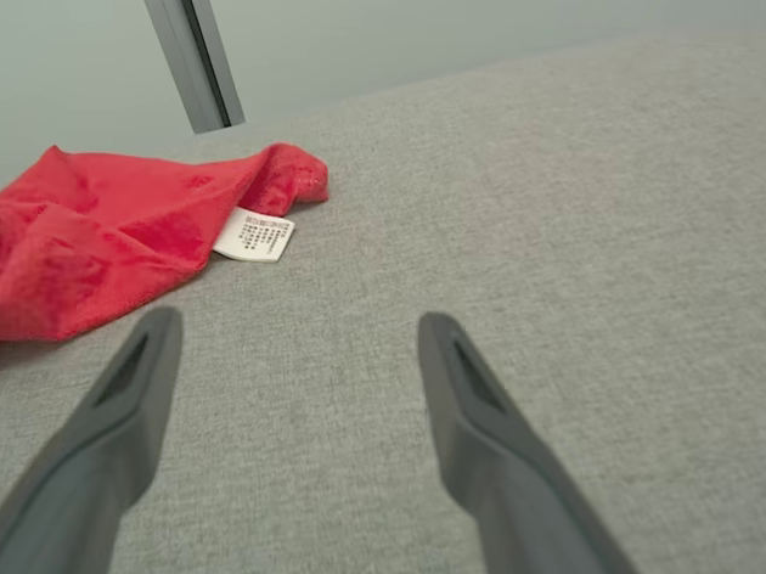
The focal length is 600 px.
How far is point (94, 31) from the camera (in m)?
0.63
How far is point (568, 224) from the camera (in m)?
0.23
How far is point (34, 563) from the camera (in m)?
0.06
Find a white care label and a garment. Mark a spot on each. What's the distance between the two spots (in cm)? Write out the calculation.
White care label: pixel (253, 234), depth ≈ 26.1 cm
Garment: pixel (67, 241), depth ≈ 24.0 cm
Gap in the image plane ≈ 7.4 cm
Depth gap = 26.1 - 24.0 = 2.1 cm
Distance = √(gap in the image plane² + depth gap²) = √(7.4² + 2.1²) = 7.7 cm
